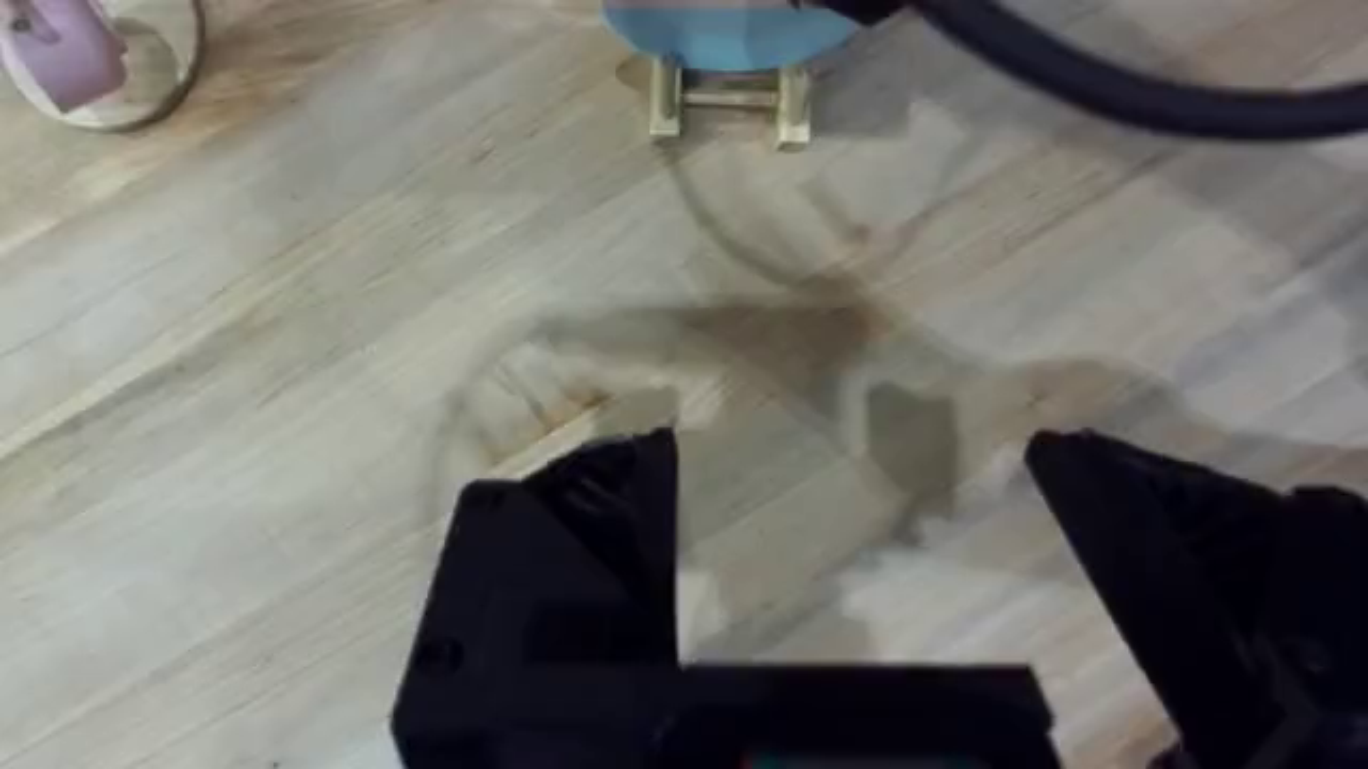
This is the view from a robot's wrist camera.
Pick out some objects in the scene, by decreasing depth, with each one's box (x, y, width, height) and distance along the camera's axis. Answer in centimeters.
1. round coaster: [0, 0, 205, 132], 40.7 cm
2. small wooden stand: [648, 58, 164, 92], 40.4 cm
3. blue round object: [605, 4, 252, 69], 35.4 cm
4. pink cup: [0, 0, 126, 113], 33.7 cm

